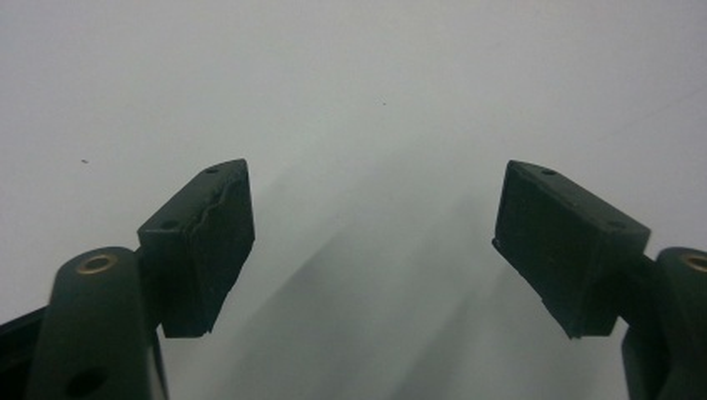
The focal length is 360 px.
camera range to pixel 285,94	16.4 cm
depth to pixel 466,125	14.8 cm
pixel 202,94 depth (from camera)	16.8 cm
range pixel 396,302 to pixel 539,377	4.4 cm
nearer to lens (pixel 542,180 / pixel 396,302)	pixel 542,180
